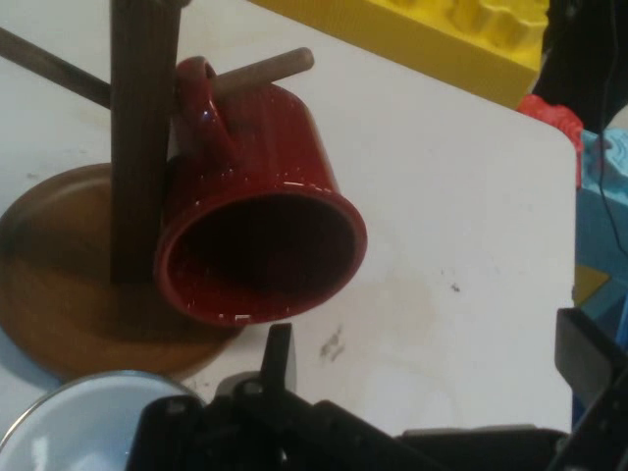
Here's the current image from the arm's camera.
Could you tell me whether the mug at x=262, y=239 would fit into a gap 4.1 cm wide? (yes/no)
No.
